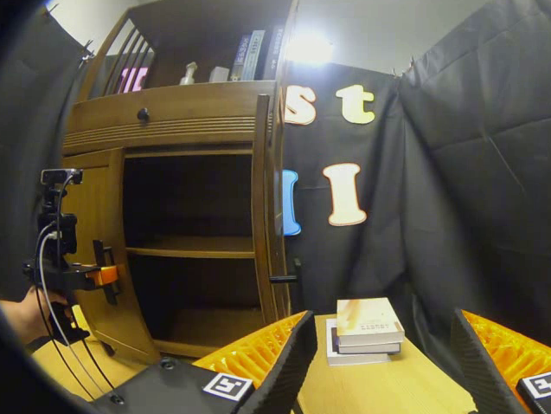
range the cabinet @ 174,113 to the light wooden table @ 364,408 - 757 mm
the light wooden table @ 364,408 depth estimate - 399 mm
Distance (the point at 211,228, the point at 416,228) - 794 mm
